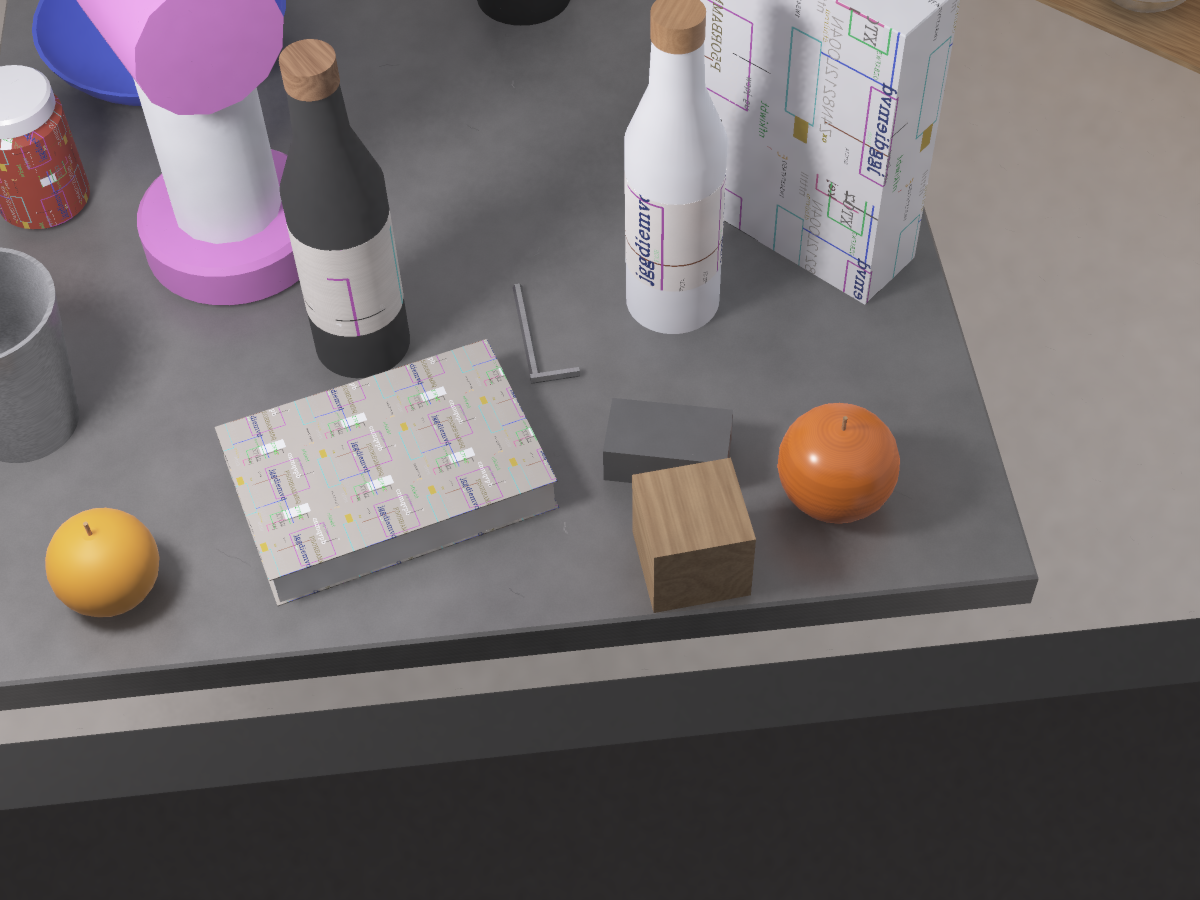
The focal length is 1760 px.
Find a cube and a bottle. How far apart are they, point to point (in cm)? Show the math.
Cube: pixel (693, 535), depth ≈ 95.2 cm
Bottle: pixel (339, 223), depth ≈ 98.8 cm
Gap in the image plane ≈ 26.3 cm
Depth gap = 98.8 - 95.2 = 3.6 cm
Distance = √(gap in the image plane² + depth gap²) = √(26.3² + 3.6²) = 26.5 cm
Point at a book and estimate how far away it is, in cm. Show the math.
Location: (385, 470)
Opposite edges: (246, 516), (526, 418)
Size in the image = √((526 - 246)² + (516 - 418)²) = 297 px
Physical size ≈ 17.2 cm
Depth = focal length × physical size / size in the image = 1760 × 17.2 / 297 = 101.9 cm
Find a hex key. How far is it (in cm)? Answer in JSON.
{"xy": [531, 347], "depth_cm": 110.2}
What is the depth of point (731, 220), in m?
1.165
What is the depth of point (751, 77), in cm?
105.9
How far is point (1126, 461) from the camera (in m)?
2.032
